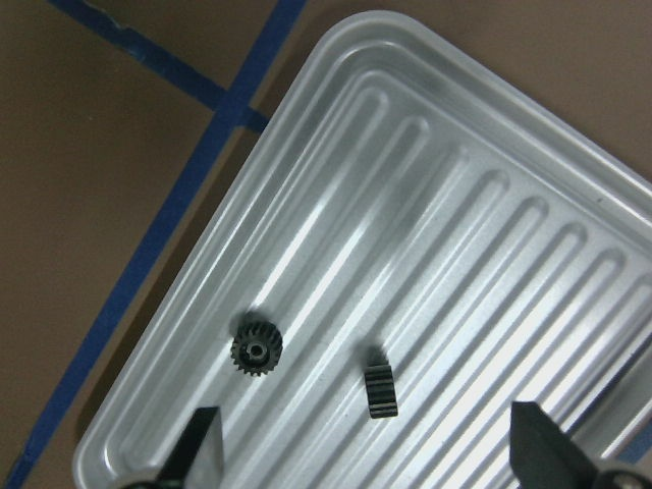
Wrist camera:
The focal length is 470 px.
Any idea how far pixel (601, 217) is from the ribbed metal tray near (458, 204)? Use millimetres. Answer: 58mm
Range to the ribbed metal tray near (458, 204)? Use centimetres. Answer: 19.4cm
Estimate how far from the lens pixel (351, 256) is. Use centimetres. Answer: 20.1cm
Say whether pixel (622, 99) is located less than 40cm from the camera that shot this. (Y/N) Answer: Y
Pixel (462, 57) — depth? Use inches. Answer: 6.9in
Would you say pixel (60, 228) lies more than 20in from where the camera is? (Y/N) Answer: N
